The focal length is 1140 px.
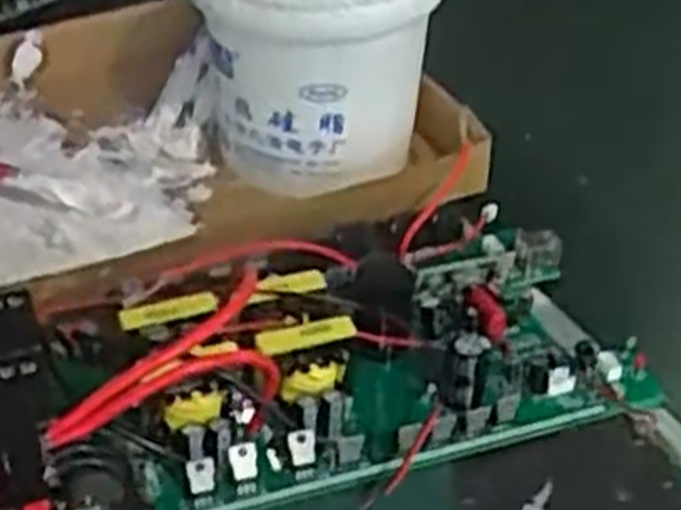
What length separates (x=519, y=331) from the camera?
20.33 inches

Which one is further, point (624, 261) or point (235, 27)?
point (624, 261)

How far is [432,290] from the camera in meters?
0.524

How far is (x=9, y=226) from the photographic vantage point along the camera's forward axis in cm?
57.4

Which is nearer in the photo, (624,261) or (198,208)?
(198,208)

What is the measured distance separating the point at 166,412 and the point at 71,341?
0.067m

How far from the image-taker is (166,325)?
0.473 meters

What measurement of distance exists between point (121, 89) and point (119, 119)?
2.9 cm

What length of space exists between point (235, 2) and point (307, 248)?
0.123 metres

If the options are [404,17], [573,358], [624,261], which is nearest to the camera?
[573,358]

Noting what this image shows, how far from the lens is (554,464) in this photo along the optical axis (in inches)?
18.40

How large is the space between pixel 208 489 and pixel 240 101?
0.713 feet

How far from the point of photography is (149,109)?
0.654 meters

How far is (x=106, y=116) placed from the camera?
666 mm

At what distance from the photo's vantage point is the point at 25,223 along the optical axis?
0.579 metres

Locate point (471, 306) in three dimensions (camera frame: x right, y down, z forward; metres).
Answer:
(0.059, 0.024, 0.525)

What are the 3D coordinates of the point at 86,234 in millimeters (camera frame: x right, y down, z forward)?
(-126, -10, 561)

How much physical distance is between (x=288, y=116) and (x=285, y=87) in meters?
0.017

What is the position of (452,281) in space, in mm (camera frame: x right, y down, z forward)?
(51, 12, 522)

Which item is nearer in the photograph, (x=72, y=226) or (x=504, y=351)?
(x=504, y=351)

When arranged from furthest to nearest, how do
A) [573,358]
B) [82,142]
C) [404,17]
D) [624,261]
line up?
1. [624,261]
2. [82,142]
3. [404,17]
4. [573,358]

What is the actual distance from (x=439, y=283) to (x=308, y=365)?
3.66 inches

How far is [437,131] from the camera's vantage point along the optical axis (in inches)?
24.91
